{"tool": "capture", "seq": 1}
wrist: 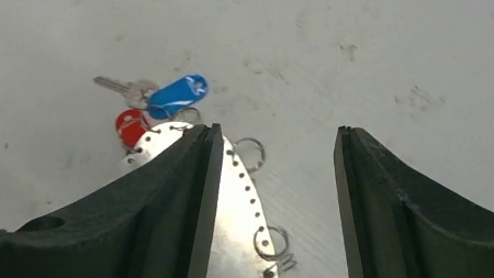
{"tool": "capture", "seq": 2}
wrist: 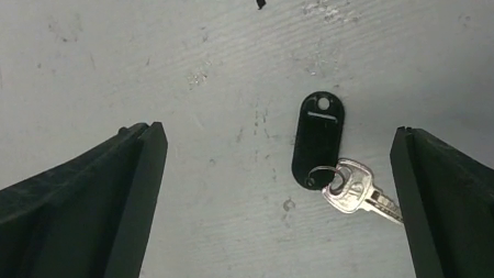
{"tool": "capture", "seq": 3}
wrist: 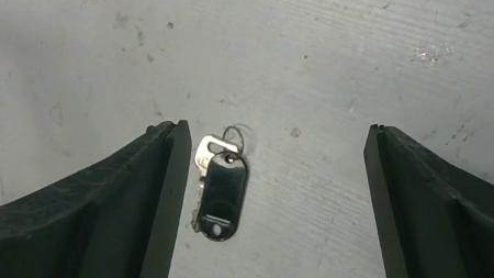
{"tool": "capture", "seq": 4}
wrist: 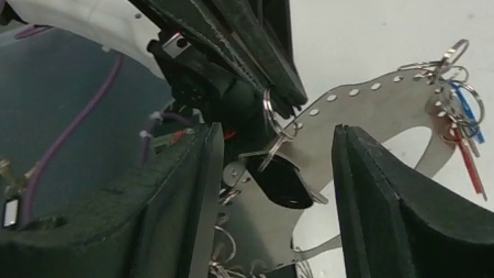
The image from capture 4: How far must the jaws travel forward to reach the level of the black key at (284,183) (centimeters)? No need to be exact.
Approx. 2 cm.
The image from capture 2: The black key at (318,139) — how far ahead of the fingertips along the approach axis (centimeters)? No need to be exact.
I'd say 4 cm.
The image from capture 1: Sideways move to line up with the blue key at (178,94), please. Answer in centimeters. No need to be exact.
Around 8 cm to the left.
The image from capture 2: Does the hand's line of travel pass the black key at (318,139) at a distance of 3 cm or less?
no
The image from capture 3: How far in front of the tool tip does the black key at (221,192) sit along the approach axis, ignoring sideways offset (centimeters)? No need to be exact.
Roughly 3 cm.
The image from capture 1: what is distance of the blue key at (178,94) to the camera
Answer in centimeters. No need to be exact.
Approximately 37 cm.
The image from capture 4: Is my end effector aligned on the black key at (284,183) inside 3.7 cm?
no
